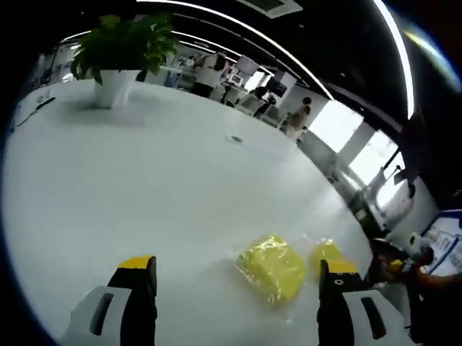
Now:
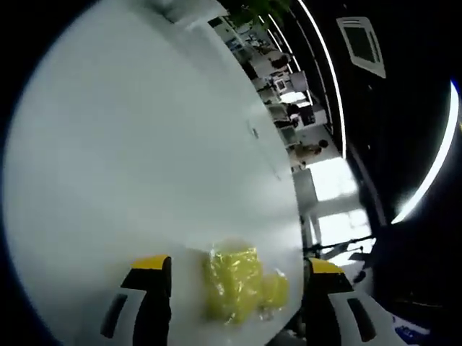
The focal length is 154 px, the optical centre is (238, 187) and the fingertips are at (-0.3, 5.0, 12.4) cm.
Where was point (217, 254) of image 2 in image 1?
[239, 253]
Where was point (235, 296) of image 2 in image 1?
[274, 281]
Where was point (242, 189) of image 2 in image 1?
[249, 192]
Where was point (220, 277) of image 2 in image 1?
[252, 271]
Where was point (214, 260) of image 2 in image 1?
[236, 259]
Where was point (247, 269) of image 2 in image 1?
[274, 253]
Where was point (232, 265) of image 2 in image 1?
[256, 256]
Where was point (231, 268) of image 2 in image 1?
[256, 260]
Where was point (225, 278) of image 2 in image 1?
[255, 270]
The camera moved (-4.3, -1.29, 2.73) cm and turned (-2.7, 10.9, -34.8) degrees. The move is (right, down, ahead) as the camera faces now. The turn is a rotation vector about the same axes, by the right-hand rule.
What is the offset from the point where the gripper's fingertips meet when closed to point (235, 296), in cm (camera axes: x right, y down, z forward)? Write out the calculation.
Same point in image 1: (274, 281)
Lens distortion: too large to triangulate
Depth ≈ 12.9 cm
Right of the camera ≈ -0.3 cm
Down from the camera ≈ 11.2 cm
Offset = (right, down, depth) - fingertips = (-0.3, 11.2, 12.9) - (-0.3, 5.0, 12.4) = (0.0, 6.2, 0.5) cm
If I closed now, would that point be between the fingertips? no
